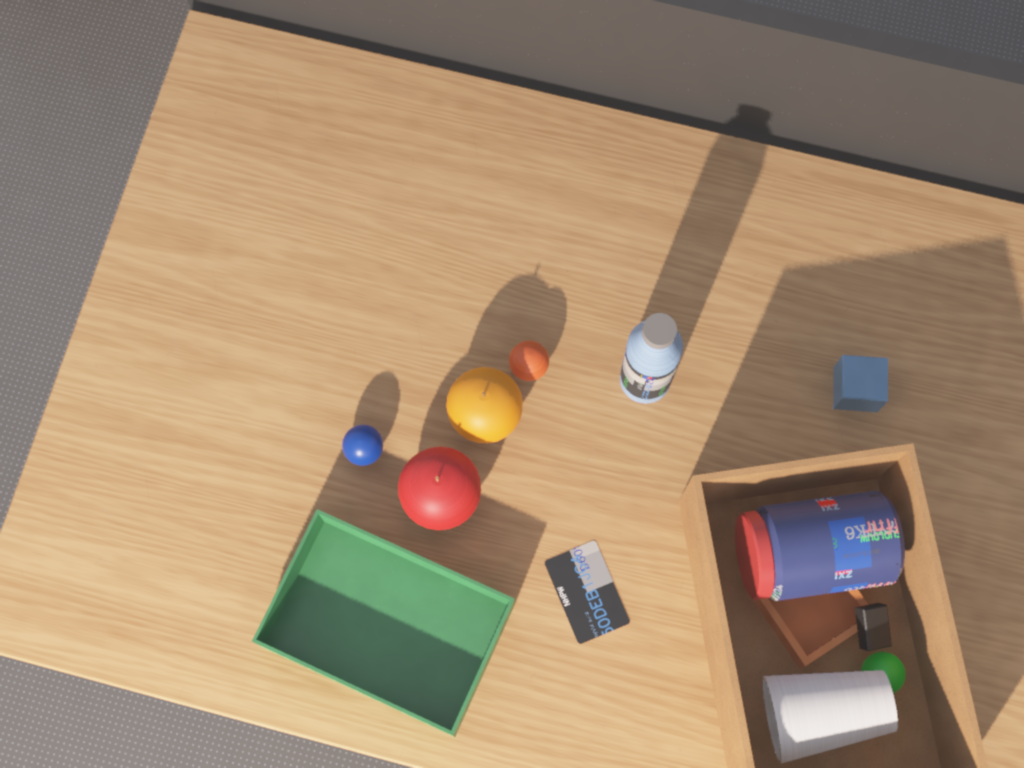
Where along the depth axis is the ball at (x=362, y=444), counting from the camera? A rough figure will do. -> 5 feet
what's the gap in depth from the jar at (x=819, y=546) to the point at (x=448, y=57)
A rough figure will do. -> 1 foot
The block at (x=860, y=383) — depth? A rough figure will do. -> 5 feet
